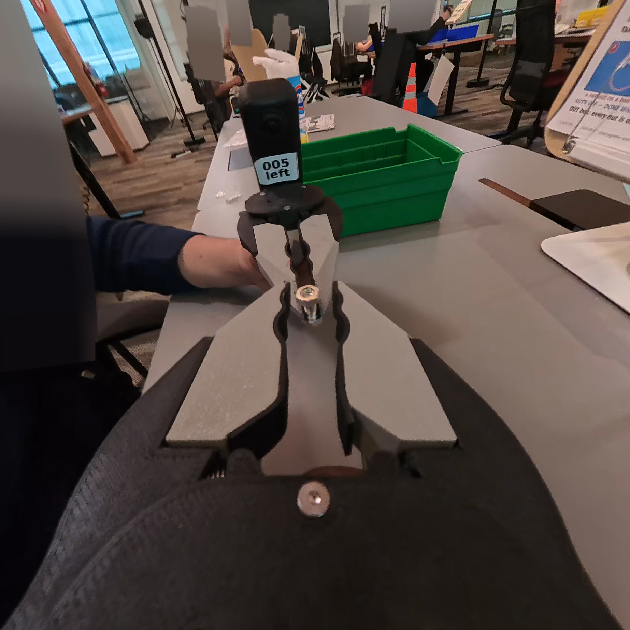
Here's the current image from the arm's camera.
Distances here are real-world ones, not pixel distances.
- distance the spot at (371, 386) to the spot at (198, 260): 335 mm
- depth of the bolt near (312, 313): 174 mm
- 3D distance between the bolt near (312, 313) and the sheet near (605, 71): 378 mm
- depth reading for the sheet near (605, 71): 263 mm
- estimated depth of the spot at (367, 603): 40 mm
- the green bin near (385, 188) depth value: 399 mm
